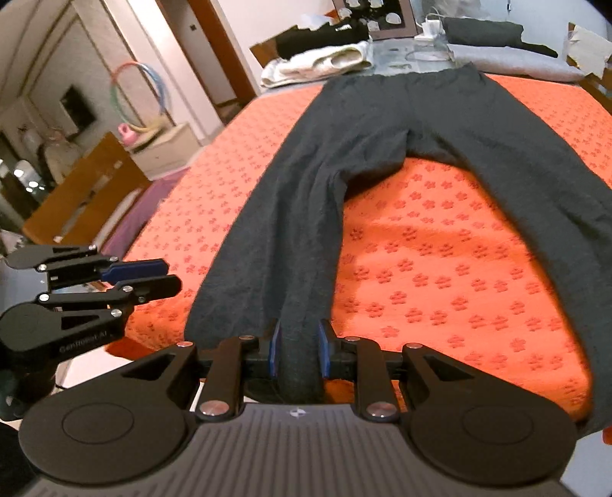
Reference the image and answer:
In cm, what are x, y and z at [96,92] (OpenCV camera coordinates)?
(-246.5, -199.0, 234.3)

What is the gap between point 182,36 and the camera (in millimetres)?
2550

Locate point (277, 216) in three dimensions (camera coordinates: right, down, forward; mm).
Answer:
(-23, -39, 273)

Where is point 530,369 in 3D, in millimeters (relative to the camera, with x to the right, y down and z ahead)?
(148, 72, 127)

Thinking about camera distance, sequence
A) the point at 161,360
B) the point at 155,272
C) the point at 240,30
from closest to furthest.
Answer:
the point at 161,360 → the point at 155,272 → the point at 240,30

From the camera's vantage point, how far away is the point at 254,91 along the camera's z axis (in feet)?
10.607

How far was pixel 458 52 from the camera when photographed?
1.339 ft

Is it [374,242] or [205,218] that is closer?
[374,242]

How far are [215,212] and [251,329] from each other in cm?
18.9

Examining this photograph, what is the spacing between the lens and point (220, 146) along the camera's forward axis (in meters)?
0.482

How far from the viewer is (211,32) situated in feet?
8.414

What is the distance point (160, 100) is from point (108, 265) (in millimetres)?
2933

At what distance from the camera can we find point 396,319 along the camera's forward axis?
0.612ft

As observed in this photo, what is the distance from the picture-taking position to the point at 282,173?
0.325 metres

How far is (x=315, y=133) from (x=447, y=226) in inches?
9.40

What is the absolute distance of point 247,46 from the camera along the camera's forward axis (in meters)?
1.103

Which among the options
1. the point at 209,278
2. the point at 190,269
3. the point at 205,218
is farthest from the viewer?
the point at 205,218

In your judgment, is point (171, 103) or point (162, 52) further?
point (171, 103)

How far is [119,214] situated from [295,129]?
66.0 cm

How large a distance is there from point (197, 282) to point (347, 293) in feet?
0.500

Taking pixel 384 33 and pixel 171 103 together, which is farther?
pixel 171 103

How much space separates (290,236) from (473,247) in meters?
0.160

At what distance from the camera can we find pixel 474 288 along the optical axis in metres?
0.177
